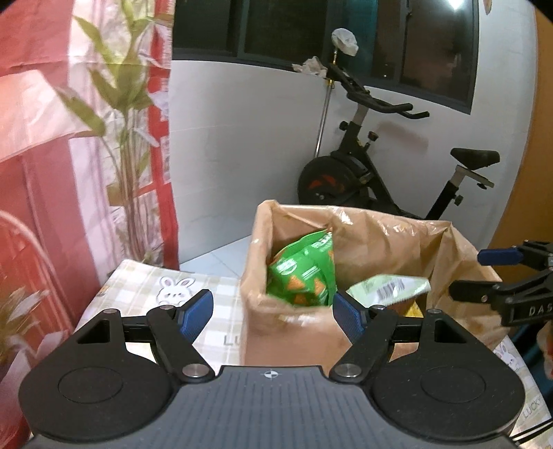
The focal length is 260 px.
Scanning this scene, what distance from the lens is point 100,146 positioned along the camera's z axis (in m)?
0.403

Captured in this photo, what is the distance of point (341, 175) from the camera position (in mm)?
1297

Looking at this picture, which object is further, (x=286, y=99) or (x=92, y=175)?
(x=286, y=99)

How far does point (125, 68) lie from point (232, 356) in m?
0.592

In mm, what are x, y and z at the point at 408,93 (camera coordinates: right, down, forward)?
(796, -822, 1199)

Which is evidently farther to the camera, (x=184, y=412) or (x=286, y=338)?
(x=286, y=338)

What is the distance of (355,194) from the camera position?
1.296 m

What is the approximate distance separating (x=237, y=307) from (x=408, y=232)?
1.036 ft

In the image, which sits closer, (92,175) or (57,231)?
(57,231)

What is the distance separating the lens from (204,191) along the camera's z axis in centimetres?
117.5

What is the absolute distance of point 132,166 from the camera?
1.739 ft

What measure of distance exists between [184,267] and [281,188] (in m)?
0.730

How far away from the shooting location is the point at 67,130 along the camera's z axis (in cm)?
30.3

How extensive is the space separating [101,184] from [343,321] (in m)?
0.512

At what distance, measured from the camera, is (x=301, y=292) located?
0.880ft

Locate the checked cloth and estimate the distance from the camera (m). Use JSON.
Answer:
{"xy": [145, 286], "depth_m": 0.467}

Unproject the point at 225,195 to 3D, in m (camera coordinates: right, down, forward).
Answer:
(-0.233, -0.193, 1.279)

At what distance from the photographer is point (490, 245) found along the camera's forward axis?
0.651 metres
